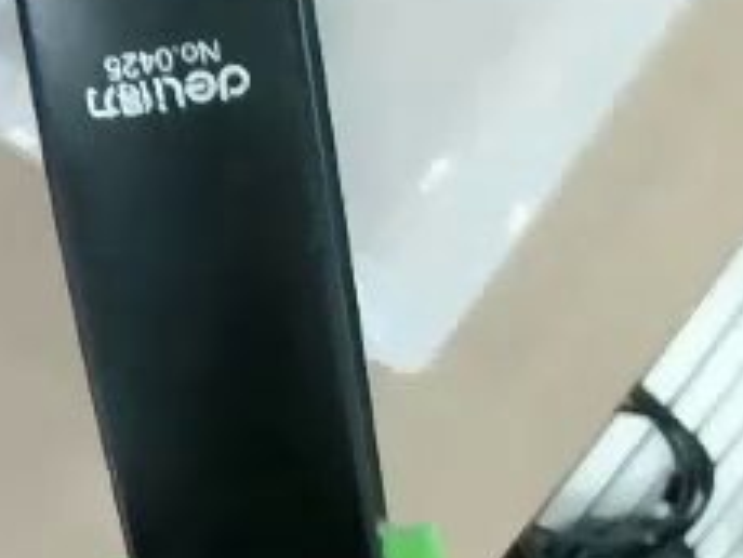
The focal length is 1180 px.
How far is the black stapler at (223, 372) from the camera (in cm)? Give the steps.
Real size ≈ 2.8 cm
Endpoints: (91, 393), (361, 352)
Size in the image = √((361 - 91)² + (393 - 352)²) = 273 px
Depth = focal length × real size / size in the image = 1180 × 2.8 / 273 = 12.1 cm
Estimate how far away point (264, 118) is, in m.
0.110
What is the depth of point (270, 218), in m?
0.112
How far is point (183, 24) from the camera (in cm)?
10.8
